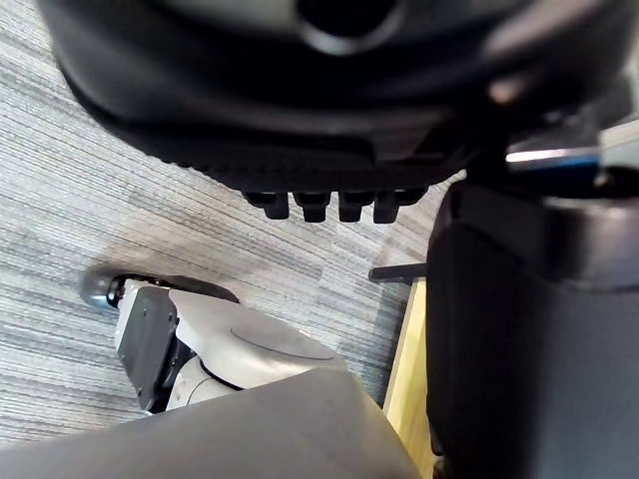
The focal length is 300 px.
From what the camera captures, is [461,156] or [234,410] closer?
[461,156]

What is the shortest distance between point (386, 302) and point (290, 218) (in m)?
0.250

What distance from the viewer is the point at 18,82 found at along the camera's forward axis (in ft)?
1.104

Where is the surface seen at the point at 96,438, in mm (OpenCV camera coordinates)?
(-59, 46, 74)

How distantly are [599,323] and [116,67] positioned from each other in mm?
69

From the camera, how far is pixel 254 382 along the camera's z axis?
0.118 metres

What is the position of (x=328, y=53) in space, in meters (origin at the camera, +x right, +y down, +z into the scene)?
(0.000, -0.025, 0.037)

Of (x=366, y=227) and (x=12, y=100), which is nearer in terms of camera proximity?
(x=12, y=100)

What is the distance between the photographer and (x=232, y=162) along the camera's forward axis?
0.055 metres

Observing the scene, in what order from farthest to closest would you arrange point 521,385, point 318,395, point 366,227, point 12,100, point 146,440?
1. point 366,227
2. point 12,100
3. point 318,395
4. point 146,440
5. point 521,385

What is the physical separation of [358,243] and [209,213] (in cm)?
25.8

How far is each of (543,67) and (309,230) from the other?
18.32 inches

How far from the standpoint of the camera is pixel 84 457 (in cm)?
6.7

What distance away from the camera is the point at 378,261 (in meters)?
0.569

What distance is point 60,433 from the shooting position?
0.367 metres

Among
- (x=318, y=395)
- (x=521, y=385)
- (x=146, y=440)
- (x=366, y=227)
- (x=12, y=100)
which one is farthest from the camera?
(x=366, y=227)

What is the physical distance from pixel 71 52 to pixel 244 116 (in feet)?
0.096

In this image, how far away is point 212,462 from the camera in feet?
0.223

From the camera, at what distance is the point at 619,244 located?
32 mm

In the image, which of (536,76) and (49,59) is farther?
(49,59)

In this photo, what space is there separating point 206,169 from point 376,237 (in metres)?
0.519

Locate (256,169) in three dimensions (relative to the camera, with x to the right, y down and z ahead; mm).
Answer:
(-15, -17, 59)

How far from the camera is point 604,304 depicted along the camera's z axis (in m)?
0.032
